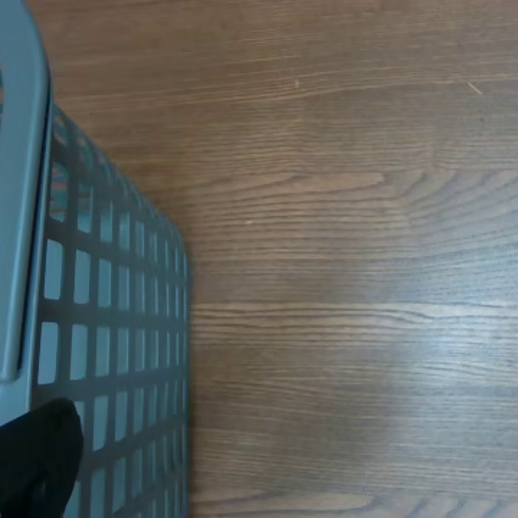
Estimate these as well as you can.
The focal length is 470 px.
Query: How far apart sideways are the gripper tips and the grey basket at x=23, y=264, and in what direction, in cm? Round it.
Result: Maybe 10 centimeters to the left.
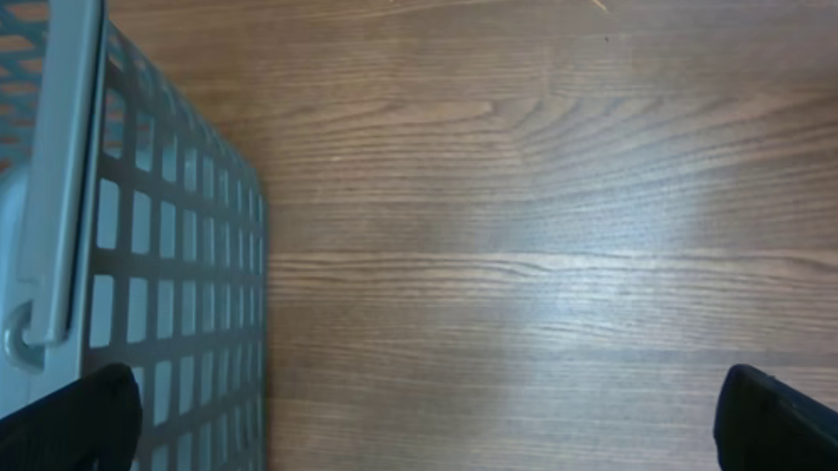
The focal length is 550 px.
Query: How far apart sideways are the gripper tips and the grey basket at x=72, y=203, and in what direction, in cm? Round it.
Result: Maybe 10 centimeters to the left.
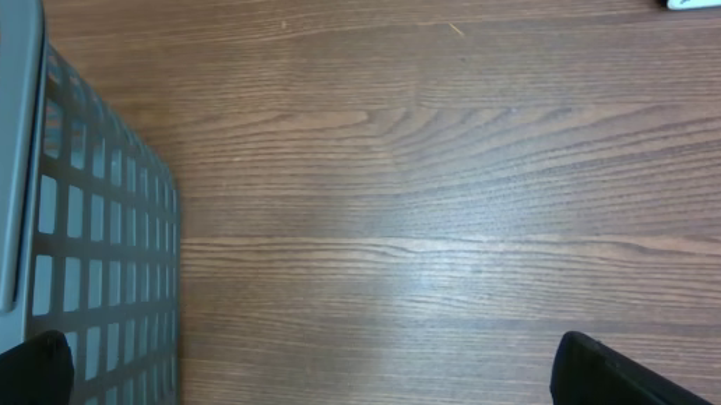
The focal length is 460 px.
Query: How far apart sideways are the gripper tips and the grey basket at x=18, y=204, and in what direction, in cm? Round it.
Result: Maybe 10 centimeters to the left.
